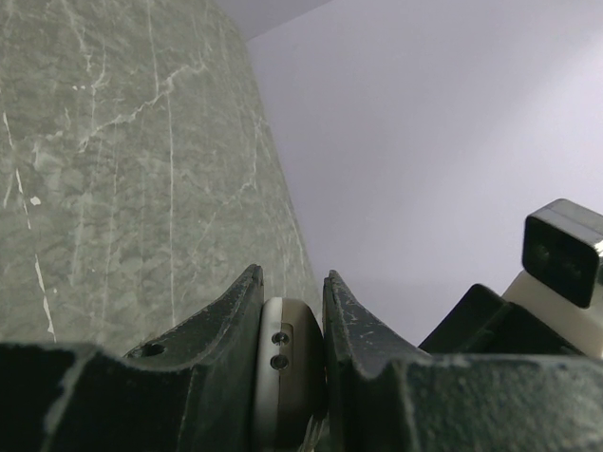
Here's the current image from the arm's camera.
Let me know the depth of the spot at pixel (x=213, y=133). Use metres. 0.583
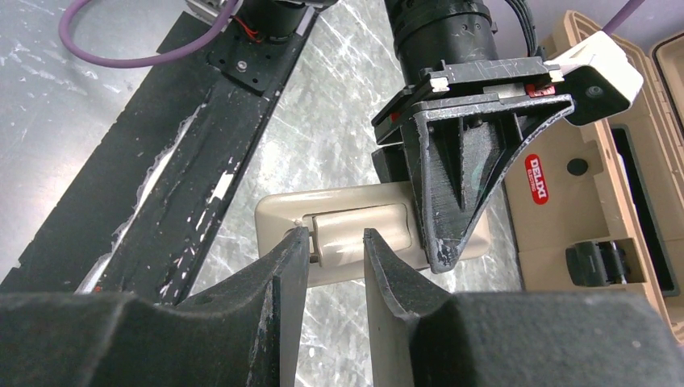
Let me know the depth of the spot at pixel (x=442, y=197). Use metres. 0.182
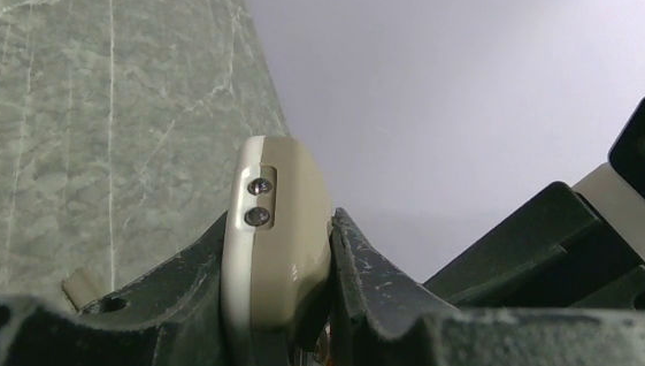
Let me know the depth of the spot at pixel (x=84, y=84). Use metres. 0.372
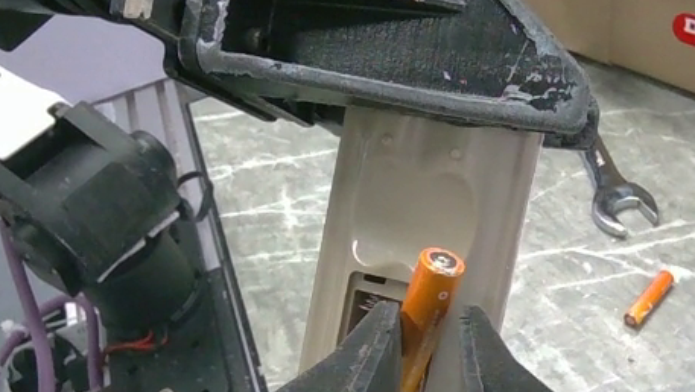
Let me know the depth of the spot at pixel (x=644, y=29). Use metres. 0.492
